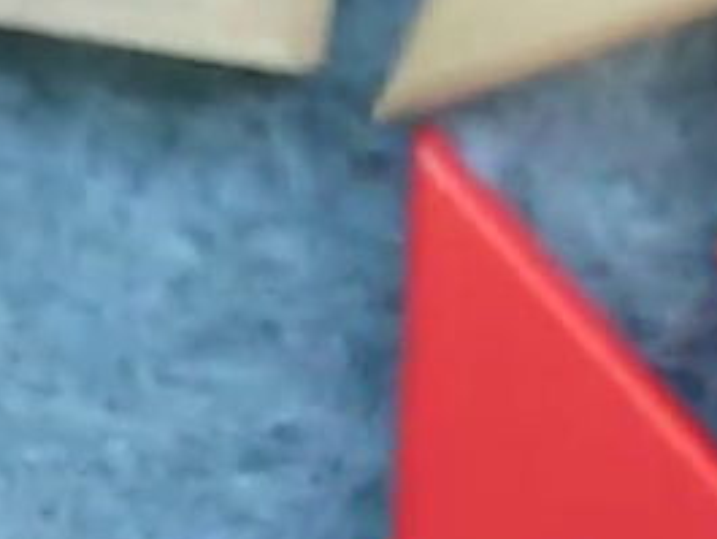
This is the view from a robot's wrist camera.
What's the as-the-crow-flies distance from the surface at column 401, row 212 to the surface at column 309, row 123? Approx. 1.2 cm.
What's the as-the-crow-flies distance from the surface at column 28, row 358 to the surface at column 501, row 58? Approx. 5.6 cm.
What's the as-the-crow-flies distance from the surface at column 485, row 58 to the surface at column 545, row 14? Approx. 0.6 cm.
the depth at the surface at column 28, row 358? Approx. 12.3 cm.
